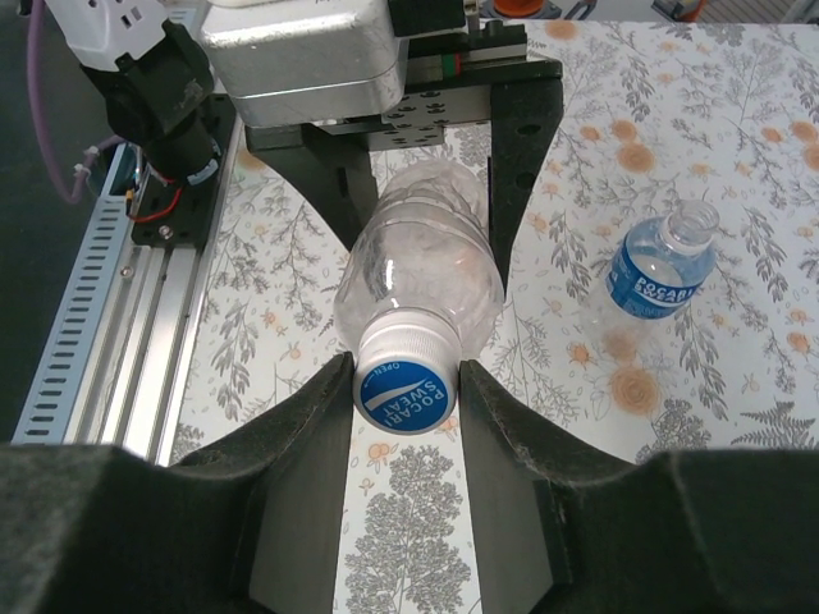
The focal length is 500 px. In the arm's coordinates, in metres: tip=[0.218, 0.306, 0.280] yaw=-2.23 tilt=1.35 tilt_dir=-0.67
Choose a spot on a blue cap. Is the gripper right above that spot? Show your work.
Blue cap: at (405, 365)
Going straight down, the gripper lands at: (406, 369)
Offset right in the image ≈ -0.001 m
Offset up in the image ≈ -0.004 m
Image right, in the arm's axes = (cos(yaw), sin(yaw)) = (cos(-2.23), sin(-2.23)) = (-0.612, -0.790)
Image up, in the arm's axes = (-sin(yaw), cos(yaw)) = (0.790, -0.612)
Move = offset right × image right + offset up × image up = -0.001 × (-0.612, -0.790) + (-0.004) × (0.790, -0.612) = (-0.003, 0.003) m
Target = tip + move = (0.218, 0.306) + (-0.003, 0.003) = (0.215, 0.309) m
Length of the move = √((-0.003)² + 0.003²) = 0.004 m
Lined up (within 0.02 m)? 0.004 < 0.02, so yes
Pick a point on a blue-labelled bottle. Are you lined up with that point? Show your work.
Blue-labelled bottle: at (659, 288)
Going straight down, the gripper lands at: (406, 369)
Offset right in the image ≈ 0.175 m
Offset up in the image ≈ 0.115 m
Image right, in the arm's axes = (cos(yaw), sin(yaw)) = (cos(-2.23), sin(-2.23)) = (-0.612, -0.790)
Image up, in the arm's axes = (-sin(yaw), cos(yaw)) = (0.790, -0.612)
Move = offset right × image right + offset up × image up = 0.175 × (-0.612, -0.790) + 0.115 × (0.790, -0.612) = (-0.016, -0.209) m
Target = tip + move = (0.218, 0.306) + (-0.016, -0.209) = (0.202, 0.097) m
Length of the move = √((-0.016)² + (-0.209)²) = 0.210 m
Lined up (within 0.02 m)? 0.210 ≥ 0.02, so no
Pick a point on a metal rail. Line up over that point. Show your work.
Metal rail: at (109, 333)
Going straight down, the gripper lands at: (406, 369)
Offset right in the image ≈ -0.257 m
Offset up in the image ≈ 0.130 m
Image right, in the arm's axes = (cos(yaw), sin(yaw)) = (cos(-2.23), sin(-2.23)) = (-0.612, -0.790)
Image up, in the arm's axes = (-sin(yaw), cos(yaw)) = (0.790, -0.612)
Move = offset right × image right + offset up × image up = -0.257 × (-0.612, -0.790) + 0.130 × (0.790, -0.612) = (0.260, 0.123) m
Target = tip + move = (0.218, 0.306) + (0.260, 0.123) = (0.478, 0.429) m
Length of the move = √(0.260² + 0.123²) = 0.288 m
Lined up to begin with (within 0.02 m)? 0.288 ≥ 0.02, so no
